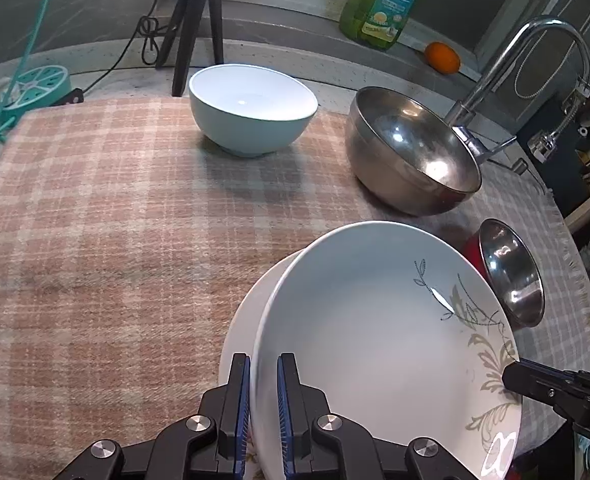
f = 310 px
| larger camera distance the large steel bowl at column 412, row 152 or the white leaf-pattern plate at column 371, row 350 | The large steel bowl. |
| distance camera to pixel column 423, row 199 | 24.4 cm. |
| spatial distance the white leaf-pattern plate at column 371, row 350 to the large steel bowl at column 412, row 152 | 23.3 cm. |
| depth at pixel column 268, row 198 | 25.3 cm. |
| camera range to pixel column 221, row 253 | 21.3 cm. |
